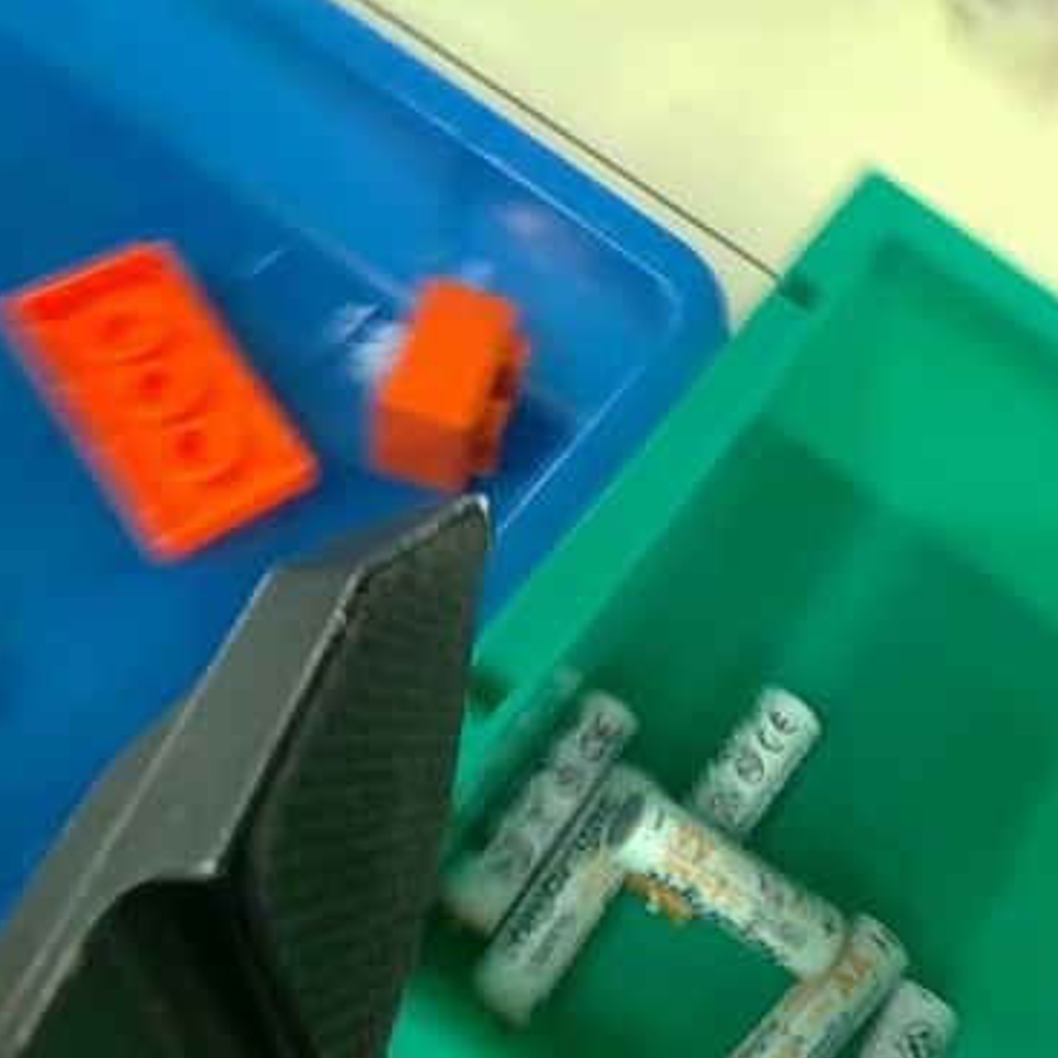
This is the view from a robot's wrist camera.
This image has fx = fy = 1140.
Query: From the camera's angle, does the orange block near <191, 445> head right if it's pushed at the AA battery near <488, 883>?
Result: yes
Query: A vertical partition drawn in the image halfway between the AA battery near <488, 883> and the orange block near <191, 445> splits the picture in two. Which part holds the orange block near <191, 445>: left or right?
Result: left
